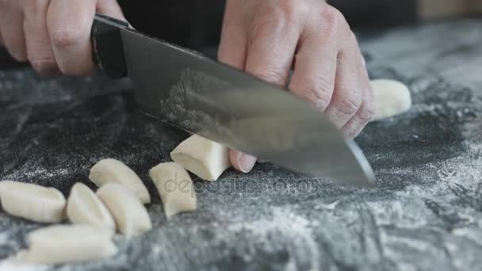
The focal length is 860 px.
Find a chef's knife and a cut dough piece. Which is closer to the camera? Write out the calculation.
Chef's knife: at (227, 105), depth ≈ 51.3 cm
Cut dough piece: at (67, 245), depth ≈ 46.6 cm
Depths: 46.6 < 51.3
Answer: cut dough piece
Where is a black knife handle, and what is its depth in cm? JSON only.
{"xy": [109, 46], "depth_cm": 56.4}
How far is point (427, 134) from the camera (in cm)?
59.9
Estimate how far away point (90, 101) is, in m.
0.67
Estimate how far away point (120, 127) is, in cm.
61.7
